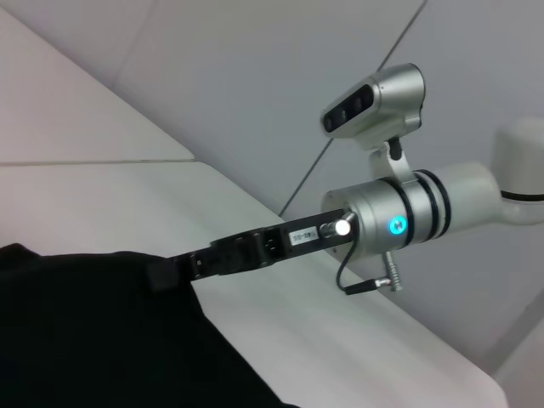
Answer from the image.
How far from the camera would you say the spot at pixel (x=26, y=132) is? (in centimeters) A rough figure will do. Format: JSON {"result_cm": 56}
Estimate depth: the spot at pixel (x=181, y=237). (in centimeters) A rough figure will do. Format: JSON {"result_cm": 55}
how far is the spot at pixel (x=144, y=144) from the spot at pixel (x=184, y=119) in real life
(in centimeters) A rough figure will do. Format: JSON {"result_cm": 14}
Please determine whether the spot at pixel (x=533, y=88) is closer to the camera than the spot at pixel (x=303, y=175). Format: JSON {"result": true}
If I'm looking through this camera, how far away is the spot at pixel (x=306, y=87)? (in centimeters) A rough figure will do. Format: JSON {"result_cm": 80}
Does the spot at pixel (x=184, y=119) fall at a range of less than 40 centimeters from the camera? Format: JSON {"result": false}
